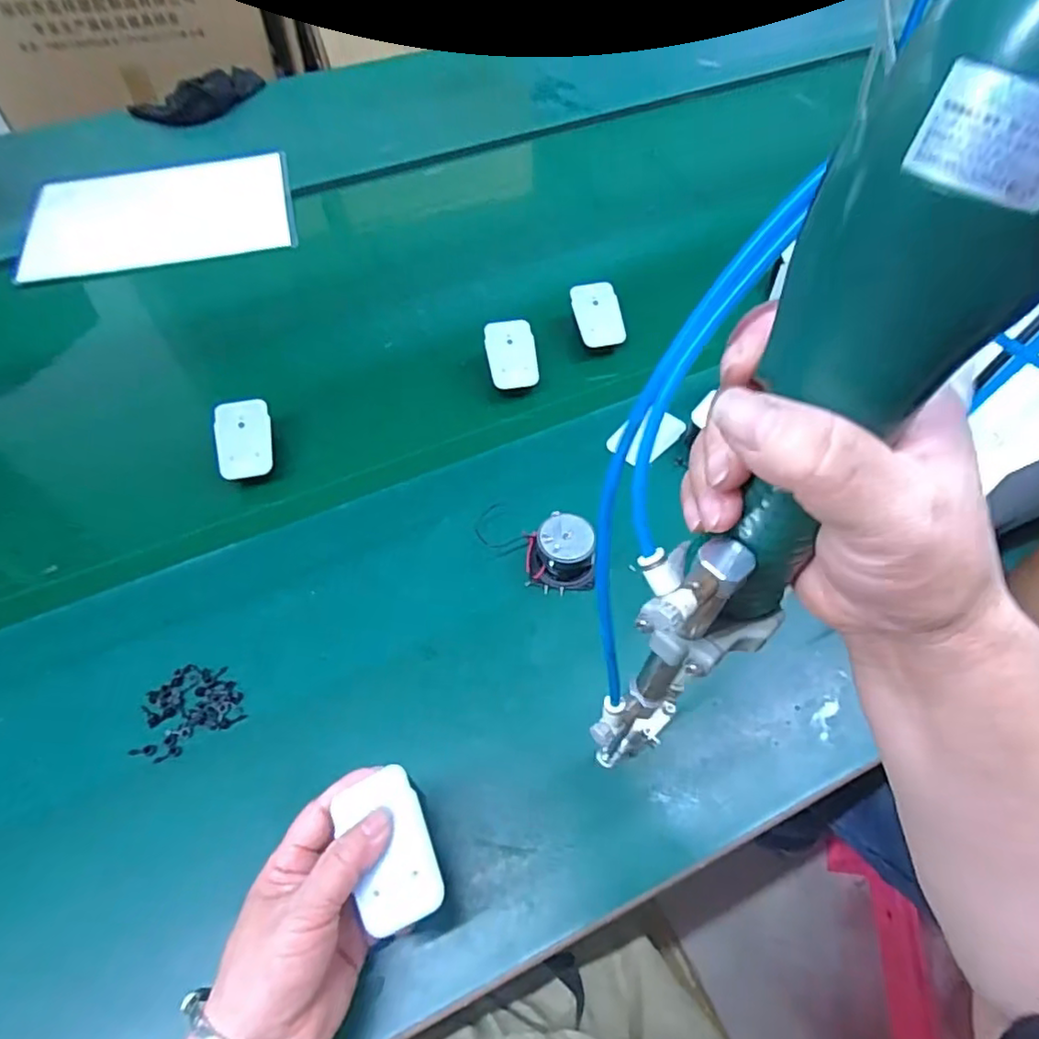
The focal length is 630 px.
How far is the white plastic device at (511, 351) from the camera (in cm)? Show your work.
Opposite edges: (506, 321), (516, 391)
True size ≈ 6.8 cm
Apparent size = √((516 − 506)² + (391 − 321)²) = 71 px
Distance = focal length × true size ÷ apparent size = 630 × 6.8 ÷ 71 = 60.3 cm
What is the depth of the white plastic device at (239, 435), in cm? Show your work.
Opposite edges: (243, 400), (243, 481)
True size ≈ 7.0 cm
Apparent size = 481 − 400 = 81 px
Distance = focal length × true size ÷ apparent size = 630 × 7.0 ÷ 81 = 54.4 cm
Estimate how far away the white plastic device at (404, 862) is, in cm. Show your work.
Opposite edges: (364, 778), (410, 927)
True size ≈ 7.7 cm
Apparent size = √((410 − 364)² + (927 − 778)²) = 156 px
Distance = focal length × true size ÷ apparent size = 630 × 7.7 ÷ 156 = 31.1 cm
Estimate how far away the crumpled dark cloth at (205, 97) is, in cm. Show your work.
Opposite edges: (137, 118), (260, 76)
True size ≈ 19.0 cm
Apparent size = √((260 − 137)² + (118 − 76)²) = 130 px
Distance = focal length × true size ÷ apparent size = 630 × 19.0 ÷ 130 = 92.1 cm
